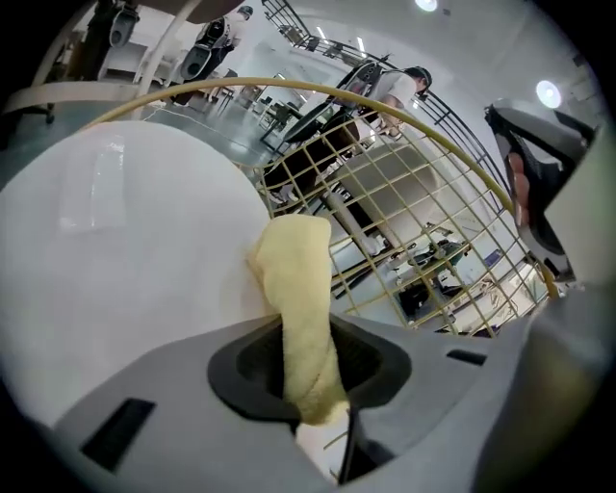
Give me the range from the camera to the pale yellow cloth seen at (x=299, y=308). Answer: 9.0 centimeters
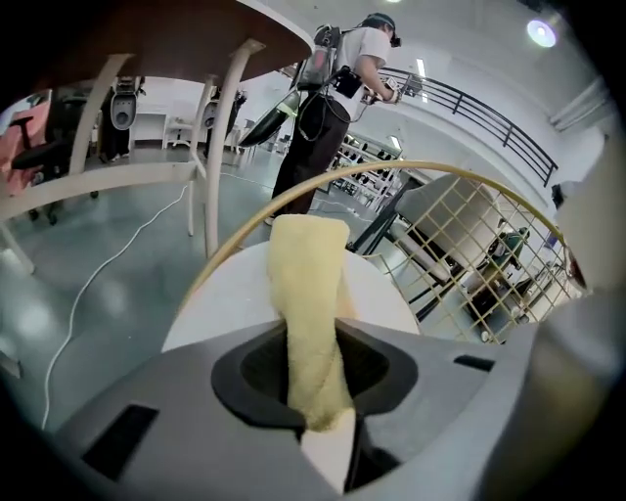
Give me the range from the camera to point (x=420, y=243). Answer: 65.9 centimeters
